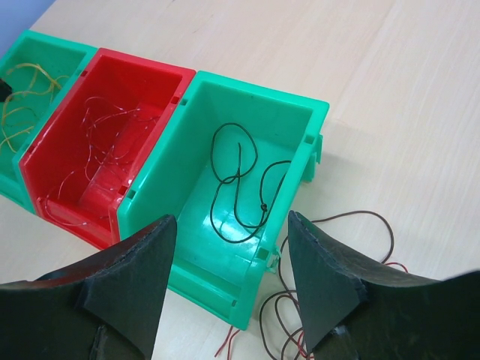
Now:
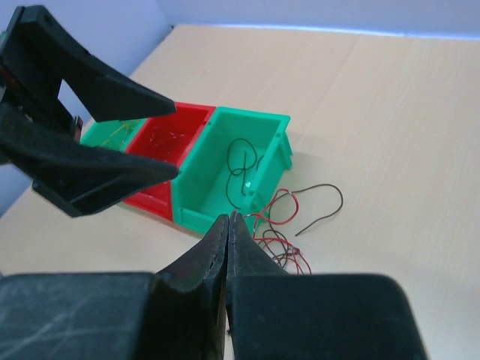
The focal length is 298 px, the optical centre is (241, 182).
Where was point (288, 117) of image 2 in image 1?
[325, 104]
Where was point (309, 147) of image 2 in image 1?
[340, 144]
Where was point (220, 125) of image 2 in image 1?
[201, 103]
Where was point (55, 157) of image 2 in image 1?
moved
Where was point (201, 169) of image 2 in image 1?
[169, 179]
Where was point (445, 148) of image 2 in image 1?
out of view
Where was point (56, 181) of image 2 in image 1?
moved
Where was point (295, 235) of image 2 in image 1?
hidden
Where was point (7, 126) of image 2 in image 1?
out of view
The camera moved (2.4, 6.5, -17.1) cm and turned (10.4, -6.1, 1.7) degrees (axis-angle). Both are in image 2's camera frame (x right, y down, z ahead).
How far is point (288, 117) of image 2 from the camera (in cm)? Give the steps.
Match in image 1: (325, 104)
Lens distortion: small
Without the rotation = (325, 104) rotated by (-10.4, 6.1, -1.7) degrees = (356, 155)
Shift in x = 356 - 288 = 68 px
Pixels from centre = 356 - 241 = 115 px
Depth = (focal length × move right - pixels from centre × move ahead) / shift = (298 × 2.4 - 115 × (-17.1)) / 68 = (715.2 - (-1966.5)) / 68 = 2681.7 / 68 = 39.4 cm
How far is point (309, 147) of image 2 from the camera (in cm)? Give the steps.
Match in image 1: (340, 144)
Lens distortion: small
Without the rotation = (340, 144) rotated by (-10.4, 6.1, -1.7) degrees = (375, 194)
Shift in x = 375 - 309 = 66 px
Pixels from centre = 375 - 241 = 134 px
Depth = (focal length × move right - pixels from centre × move ahead) / shift = (298 × 2.4 - 134 × (-17.1)) / 66 = (715.2 - (-2291.4)) / 66 = 3006.6 / 66 = 45.6 cm
